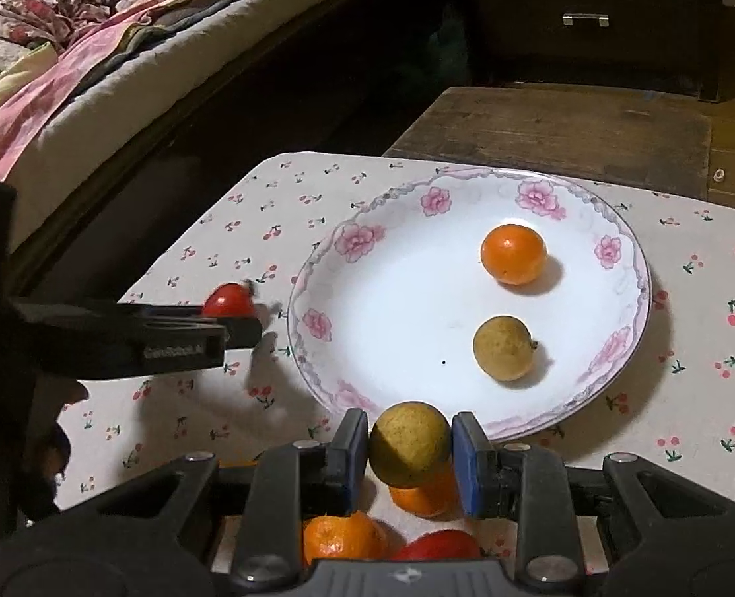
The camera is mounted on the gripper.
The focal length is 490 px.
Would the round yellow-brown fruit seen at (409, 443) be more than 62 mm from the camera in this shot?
yes
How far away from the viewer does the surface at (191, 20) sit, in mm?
about 447 mm
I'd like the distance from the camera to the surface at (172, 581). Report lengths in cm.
about 5.1 cm
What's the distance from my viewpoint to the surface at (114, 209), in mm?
about 401 mm
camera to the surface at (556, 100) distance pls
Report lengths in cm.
about 41.6 cm
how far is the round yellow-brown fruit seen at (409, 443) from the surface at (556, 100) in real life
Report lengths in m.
about 0.401 m
